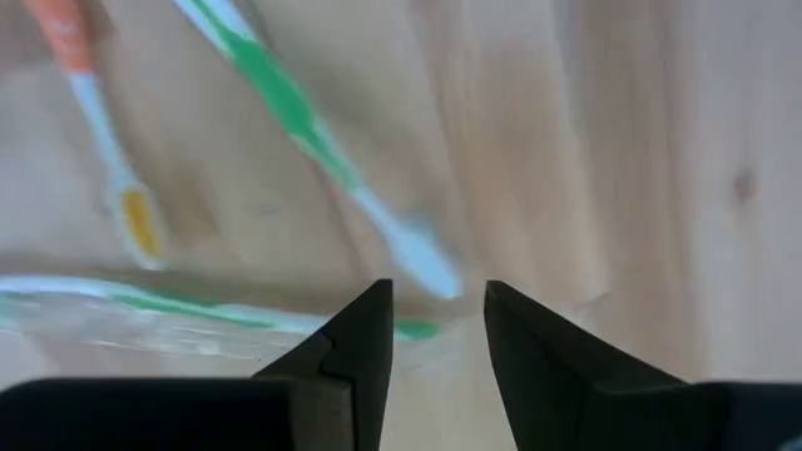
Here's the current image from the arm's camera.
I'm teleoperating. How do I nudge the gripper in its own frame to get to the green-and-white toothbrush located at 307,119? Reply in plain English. In the end effector's own frame, reaching the green-and-white toothbrush located at 307,119 takes a move of 4.2 cm left, 4.1 cm up and 4.4 cm forward.
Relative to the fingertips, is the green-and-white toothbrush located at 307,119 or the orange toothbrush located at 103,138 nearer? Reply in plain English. Looking at the green-and-white toothbrush located at 307,119 and the orange toothbrush located at 103,138, the one closer to the robot's fingers is the green-and-white toothbrush.
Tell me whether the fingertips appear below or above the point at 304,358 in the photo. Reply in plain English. The fingertips appear above the point at 304,358 in the photo.
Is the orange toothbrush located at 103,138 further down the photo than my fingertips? No.
